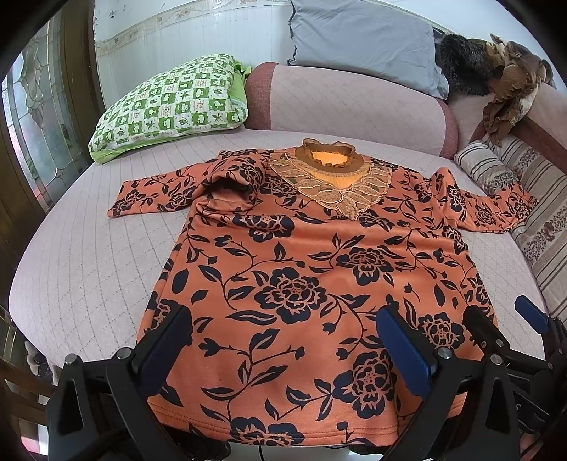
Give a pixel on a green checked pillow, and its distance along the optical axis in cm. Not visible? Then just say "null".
column 170, row 103, 45.5cm
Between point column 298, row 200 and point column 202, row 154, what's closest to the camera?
point column 298, row 200
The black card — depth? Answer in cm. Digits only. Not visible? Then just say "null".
null
